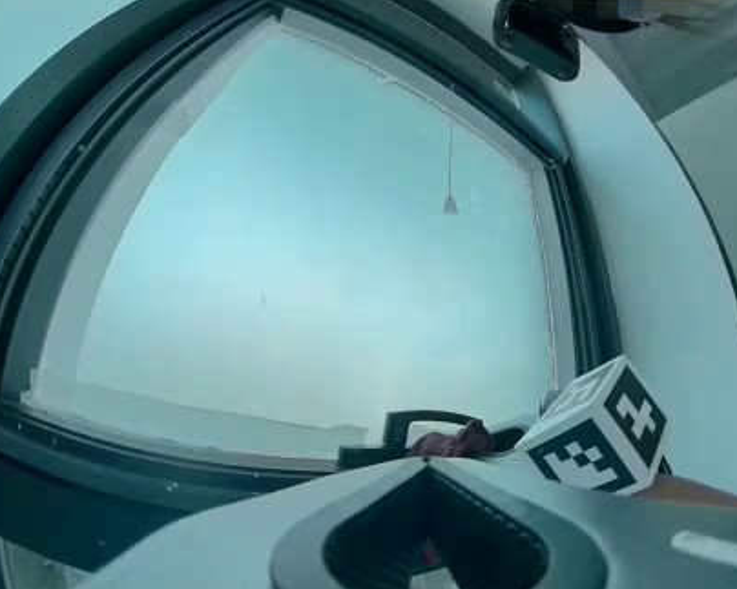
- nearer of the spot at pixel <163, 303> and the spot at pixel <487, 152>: the spot at pixel <163, 303>
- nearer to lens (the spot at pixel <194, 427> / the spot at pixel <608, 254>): the spot at pixel <194, 427>
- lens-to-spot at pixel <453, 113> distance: 591 mm
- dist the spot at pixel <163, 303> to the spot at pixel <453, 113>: 683 mm
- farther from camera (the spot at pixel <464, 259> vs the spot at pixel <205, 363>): the spot at pixel <464, 259>
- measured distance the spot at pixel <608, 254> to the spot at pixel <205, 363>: 776 mm
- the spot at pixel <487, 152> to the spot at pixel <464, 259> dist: 371 mm
